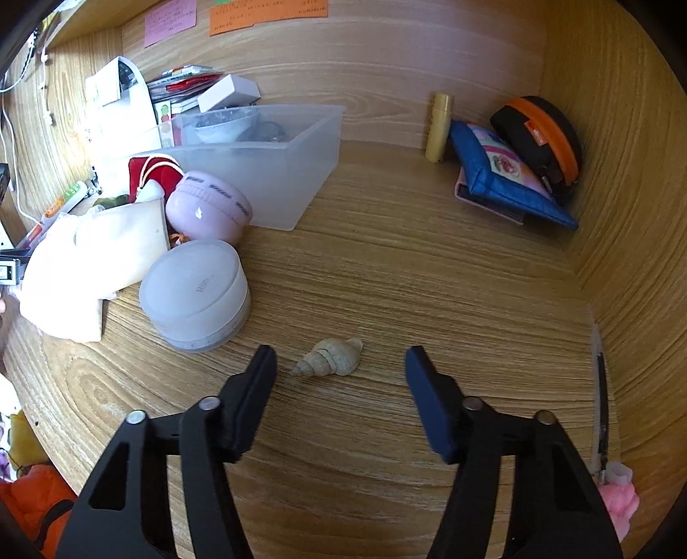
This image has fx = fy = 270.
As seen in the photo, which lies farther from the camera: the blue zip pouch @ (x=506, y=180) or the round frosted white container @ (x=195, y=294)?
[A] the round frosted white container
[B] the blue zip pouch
[B]

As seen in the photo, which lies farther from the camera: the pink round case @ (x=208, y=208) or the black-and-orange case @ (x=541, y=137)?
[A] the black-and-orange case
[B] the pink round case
[A]

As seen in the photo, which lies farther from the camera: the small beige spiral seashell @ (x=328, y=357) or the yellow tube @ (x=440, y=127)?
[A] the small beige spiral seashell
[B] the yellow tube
[B]

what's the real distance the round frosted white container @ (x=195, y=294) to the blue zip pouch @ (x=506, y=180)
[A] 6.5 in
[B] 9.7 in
[B]

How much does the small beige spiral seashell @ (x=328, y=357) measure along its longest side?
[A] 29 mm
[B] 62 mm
[A]

